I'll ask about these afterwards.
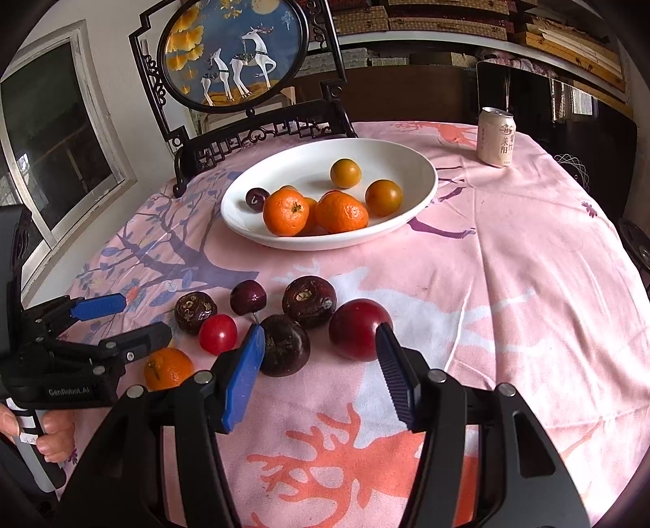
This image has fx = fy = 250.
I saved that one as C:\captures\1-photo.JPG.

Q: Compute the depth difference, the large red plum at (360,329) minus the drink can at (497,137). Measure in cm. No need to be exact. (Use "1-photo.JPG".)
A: -13 cm
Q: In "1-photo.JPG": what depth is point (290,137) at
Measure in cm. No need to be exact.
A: 53 cm
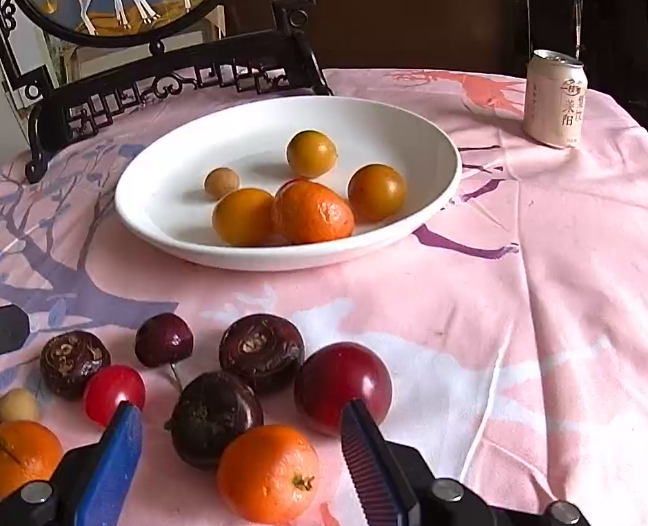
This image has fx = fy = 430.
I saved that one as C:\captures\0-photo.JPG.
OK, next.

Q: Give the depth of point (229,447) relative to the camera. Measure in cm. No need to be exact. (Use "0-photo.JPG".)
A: 14 cm
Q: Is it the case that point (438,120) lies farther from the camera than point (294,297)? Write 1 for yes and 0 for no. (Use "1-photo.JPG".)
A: 1
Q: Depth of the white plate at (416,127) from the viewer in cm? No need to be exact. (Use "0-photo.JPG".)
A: 34 cm
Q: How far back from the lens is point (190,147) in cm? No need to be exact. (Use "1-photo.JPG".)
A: 45 cm
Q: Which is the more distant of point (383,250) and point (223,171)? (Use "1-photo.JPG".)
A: point (223,171)
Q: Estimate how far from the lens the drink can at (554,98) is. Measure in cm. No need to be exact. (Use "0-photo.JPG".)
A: 34 cm
